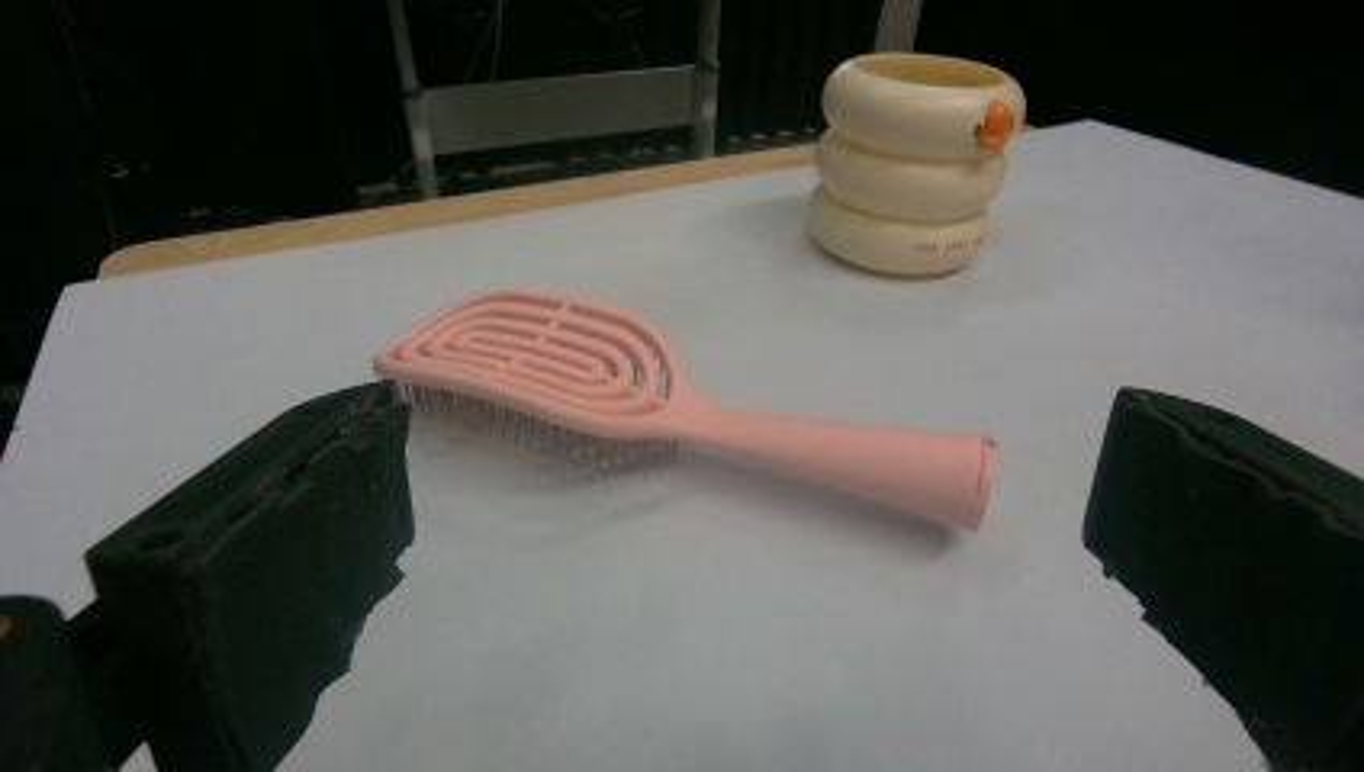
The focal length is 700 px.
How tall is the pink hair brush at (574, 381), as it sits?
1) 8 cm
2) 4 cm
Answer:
2) 4 cm
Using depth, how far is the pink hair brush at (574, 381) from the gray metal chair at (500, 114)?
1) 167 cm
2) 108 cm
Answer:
1) 167 cm
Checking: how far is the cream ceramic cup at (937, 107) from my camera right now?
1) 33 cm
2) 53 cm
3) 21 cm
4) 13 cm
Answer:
1) 33 cm
